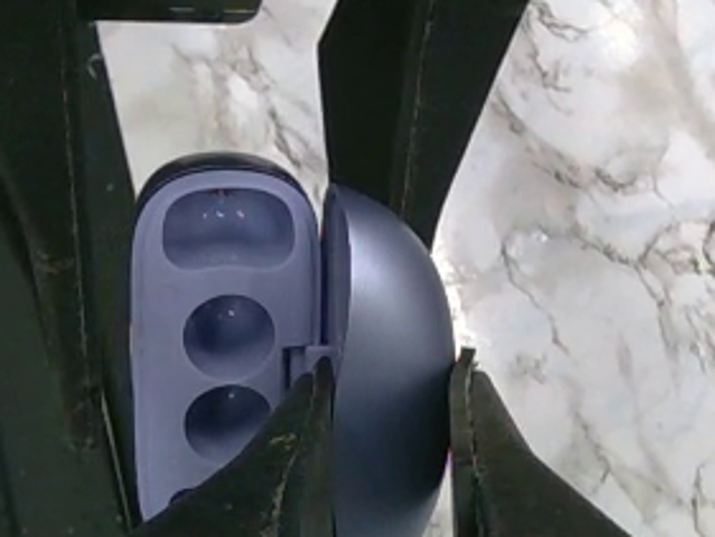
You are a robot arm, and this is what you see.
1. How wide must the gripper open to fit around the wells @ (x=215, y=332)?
13 millimeters
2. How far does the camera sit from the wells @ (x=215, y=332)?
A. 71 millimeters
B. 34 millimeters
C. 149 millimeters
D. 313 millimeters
C
